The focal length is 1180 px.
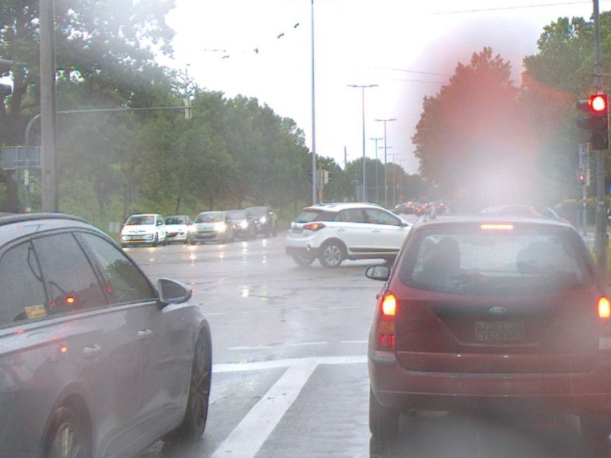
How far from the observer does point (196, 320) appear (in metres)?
7.45

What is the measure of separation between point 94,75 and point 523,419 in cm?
5818

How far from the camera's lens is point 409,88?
7263 millimetres

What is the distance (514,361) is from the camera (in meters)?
7.19

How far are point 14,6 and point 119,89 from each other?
747cm

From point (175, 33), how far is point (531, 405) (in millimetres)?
63414

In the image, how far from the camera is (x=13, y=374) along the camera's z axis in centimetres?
454

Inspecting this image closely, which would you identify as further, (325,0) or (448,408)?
(325,0)

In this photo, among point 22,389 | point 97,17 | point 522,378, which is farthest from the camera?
point 97,17

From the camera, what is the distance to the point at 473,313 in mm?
7277

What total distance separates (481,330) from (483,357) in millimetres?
153

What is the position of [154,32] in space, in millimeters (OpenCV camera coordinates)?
(-8653, -10889, 69877)

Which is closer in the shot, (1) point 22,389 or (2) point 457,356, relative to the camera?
(1) point 22,389

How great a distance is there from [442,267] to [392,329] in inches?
19.2

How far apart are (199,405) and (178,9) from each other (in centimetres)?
6250

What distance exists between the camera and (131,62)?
68086 mm

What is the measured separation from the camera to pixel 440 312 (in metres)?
7.27

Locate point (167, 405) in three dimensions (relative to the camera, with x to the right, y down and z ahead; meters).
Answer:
(-0.80, 0.99, 7.12)

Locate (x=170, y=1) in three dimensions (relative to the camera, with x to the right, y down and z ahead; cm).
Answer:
(-757, -1235, 6829)

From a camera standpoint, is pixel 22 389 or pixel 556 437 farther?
pixel 556 437

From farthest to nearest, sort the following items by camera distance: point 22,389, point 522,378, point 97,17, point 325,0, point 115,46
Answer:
1. point 97,17
2. point 115,46
3. point 325,0
4. point 522,378
5. point 22,389

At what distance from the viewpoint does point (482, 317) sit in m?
7.24

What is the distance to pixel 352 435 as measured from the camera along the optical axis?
804cm
